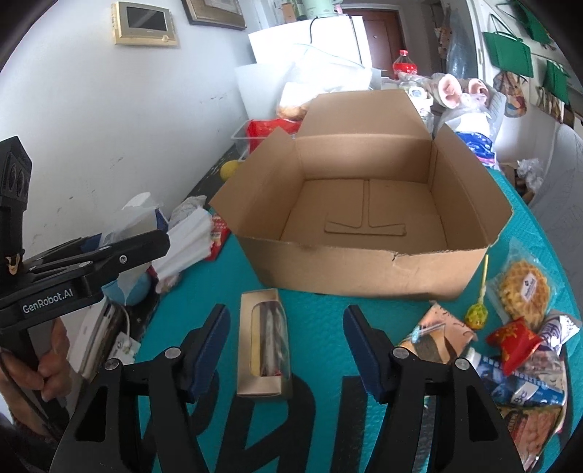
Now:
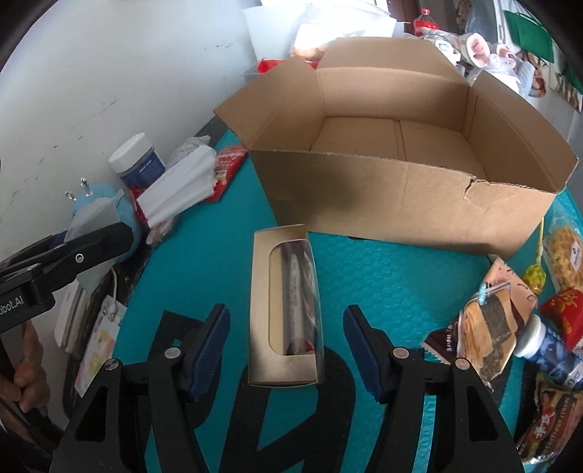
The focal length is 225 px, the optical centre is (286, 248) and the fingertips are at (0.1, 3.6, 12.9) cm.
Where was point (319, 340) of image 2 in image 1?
[286, 368]
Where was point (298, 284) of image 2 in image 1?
[271, 331]
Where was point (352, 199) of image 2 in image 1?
[312, 270]
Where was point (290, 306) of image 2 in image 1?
[266, 345]
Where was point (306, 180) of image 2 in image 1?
[278, 257]
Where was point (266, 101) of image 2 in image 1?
[249, 186]
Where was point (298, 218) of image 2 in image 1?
[275, 280]
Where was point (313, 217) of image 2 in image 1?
[286, 280]
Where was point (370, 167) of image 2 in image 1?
[321, 251]
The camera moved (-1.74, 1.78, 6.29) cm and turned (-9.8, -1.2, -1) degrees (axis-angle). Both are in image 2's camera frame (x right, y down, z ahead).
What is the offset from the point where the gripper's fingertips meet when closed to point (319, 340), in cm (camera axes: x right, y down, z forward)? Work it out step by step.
Same point in image 1: (286, 368)
Lens distortion: too large to triangulate
Depth by eye ≈ 11.1 cm
Right of the camera ≈ 1.7 cm
Down from the camera ≈ 4.9 cm
From the fingertips = (right, down, depth) − fingertips = (1.7, 4.9, 11.1) − (0.1, 3.6, 12.9) = (1.6, 1.3, -1.8) cm
Between the fingers? yes
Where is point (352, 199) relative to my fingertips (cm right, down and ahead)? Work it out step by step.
Same point in image 1: (312, 270)
Lens distortion: too large to triangulate
Depth by eye ≈ 14.2 cm
Right of the camera ≈ 4.3 cm
Down from the camera ≈ -3.2 cm
From the fingertips = (right, down, depth) − fingertips = (4.3, -3.2, 14.2) − (0.1, 3.6, 12.9) = (4.2, -6.8, 1.3) cm
Between the fingers? no
